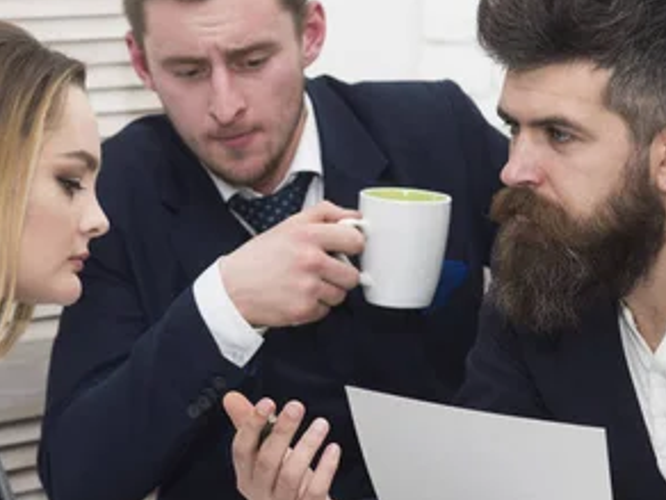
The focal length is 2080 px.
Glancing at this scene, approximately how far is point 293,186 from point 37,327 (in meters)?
0.59

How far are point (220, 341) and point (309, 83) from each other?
0.56 metres

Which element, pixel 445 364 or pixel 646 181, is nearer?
pixel 646 181

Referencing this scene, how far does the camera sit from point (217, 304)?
2443mm

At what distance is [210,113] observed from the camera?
2.67m

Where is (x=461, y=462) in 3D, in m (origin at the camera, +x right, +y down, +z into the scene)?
(0.12, 0.20, 1.95)

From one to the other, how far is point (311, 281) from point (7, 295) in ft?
2.24

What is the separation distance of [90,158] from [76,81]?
0.07 meters

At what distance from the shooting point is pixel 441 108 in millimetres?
2900

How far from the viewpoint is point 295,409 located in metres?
2.02

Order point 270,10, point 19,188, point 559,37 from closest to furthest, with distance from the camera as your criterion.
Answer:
1. point 19,188
2. point 559,37
3. point 270,10

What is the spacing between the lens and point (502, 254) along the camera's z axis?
7.56 feet

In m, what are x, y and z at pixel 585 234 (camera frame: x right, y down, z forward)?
(0.27, -0.02, 2.24)

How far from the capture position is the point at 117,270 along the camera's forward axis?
2.68 metres

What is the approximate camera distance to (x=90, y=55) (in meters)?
3.23

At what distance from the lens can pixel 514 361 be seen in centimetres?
237

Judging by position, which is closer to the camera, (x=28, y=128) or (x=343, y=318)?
(x=28, y=128)

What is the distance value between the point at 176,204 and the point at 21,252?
0.93 metres

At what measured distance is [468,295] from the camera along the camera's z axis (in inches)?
112

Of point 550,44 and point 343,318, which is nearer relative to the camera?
point 550,44

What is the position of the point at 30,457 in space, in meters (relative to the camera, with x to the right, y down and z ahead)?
(-0.47, 0.32, 3.22)

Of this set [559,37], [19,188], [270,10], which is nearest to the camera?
[19,188]

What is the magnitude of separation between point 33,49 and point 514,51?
2.15ft
